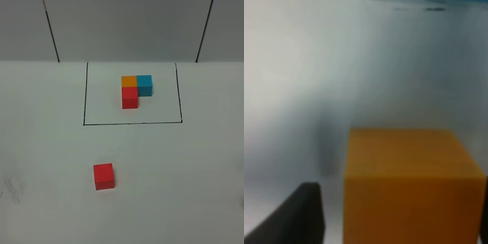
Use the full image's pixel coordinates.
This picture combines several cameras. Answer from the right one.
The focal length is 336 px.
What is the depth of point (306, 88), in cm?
12.1
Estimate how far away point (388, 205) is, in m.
0.092
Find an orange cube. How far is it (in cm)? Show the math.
Position in the image: (412, 183)
Opposite edges: (344, 186), (485, 186)
Apparent size = 485 - 344 = 141 px
Actual size ≈ 3.9 cm
Distance = focal length * actual size / apparent size = 336 * 3.9 / 141 = 9.3 cm
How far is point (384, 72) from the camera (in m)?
0.123
